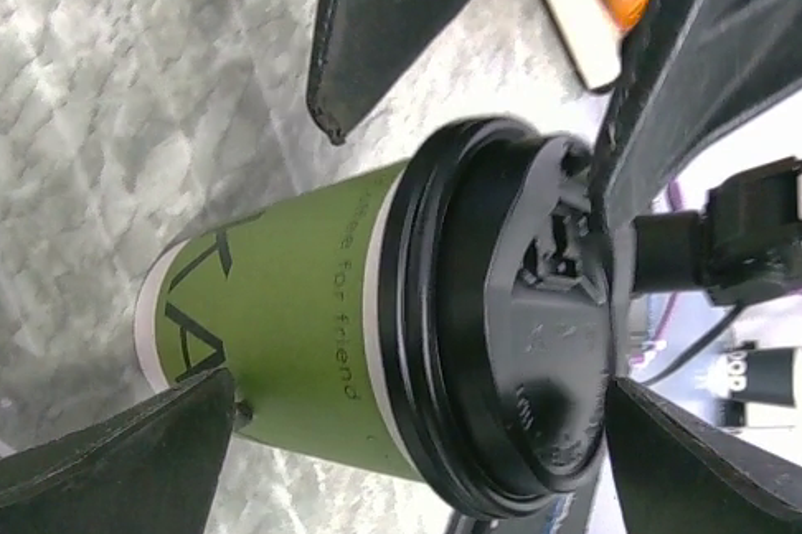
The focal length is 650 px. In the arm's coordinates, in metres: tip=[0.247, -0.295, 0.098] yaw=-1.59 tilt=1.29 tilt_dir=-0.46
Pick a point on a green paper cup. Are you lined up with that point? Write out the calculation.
Green paper cup: pixel (362, 370)
Where the gripper would land, going straight down: (416, 388)
Error right in the image ≈ -0.025 m
Error up in the image ≈ 0.002 m
Image right, in the arm's axes = (cos(yaw), sin(yaw)) = (cos(-1.59), sin(-1.59)) = (-0.019, -1.000)
Image up, in the arm's axes = (-sin(yaw), cos(yaw)) = (1.000, -0.019)
Move = error right × image right + error up × image up = -0.025 × (-0.019, -1.000) + 0.002 × (1.000, -0.019) = (0.002, 0.025) m
Target = tip + move = (0.247, -0.295) + (0.002, 0.025) = (0.249, -0.270) m
Distance to move = √(0.002² + 0.025²) = 0.025 m
Lined up (within 0.02 m)? 0.025 ≥ 0.02, so no
